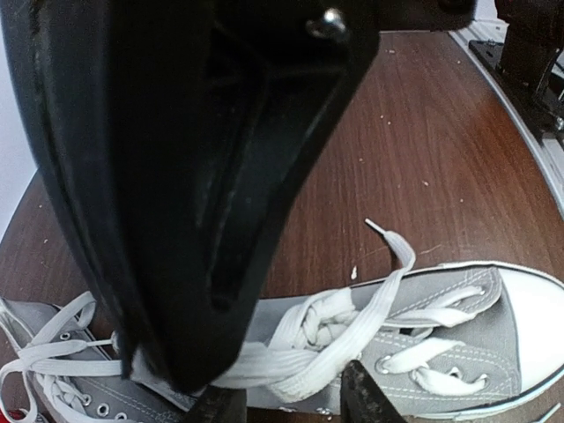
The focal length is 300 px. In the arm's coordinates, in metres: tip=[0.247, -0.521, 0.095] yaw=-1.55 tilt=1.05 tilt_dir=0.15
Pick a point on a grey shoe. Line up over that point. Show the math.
Grey shoe: at (73, 374)
Going straight down, the gripper lands at: (292, 373)
Error right in the image ≈ -0.137 m
Error up in the image ≈ -0.013 m
Image right, in the arm's axes = (cos(yaw), sin(yaw)) = (cos(-1.55), sin(-1.55)) = (0.021, -1.000)
Image up, in the arm's axes = (-sin(yaw), cos(yaw)) = (1.000, 0.021)
Move = error right × image right + error up × image up = -0.137 × (0.021, -1.000) + (-0.013) × (1.000, 0.021) = (-0.016, 0.137) m
New position = tip + move = (0.247, -0.521) + (-0.016, 0.137) = (0.231, -0.384) m
Length of the move = √((-0.016)² + 0.137²) = 0.138 m
Lined up already (within 0.02 m)? 0.138 ≥ 0.02, so no
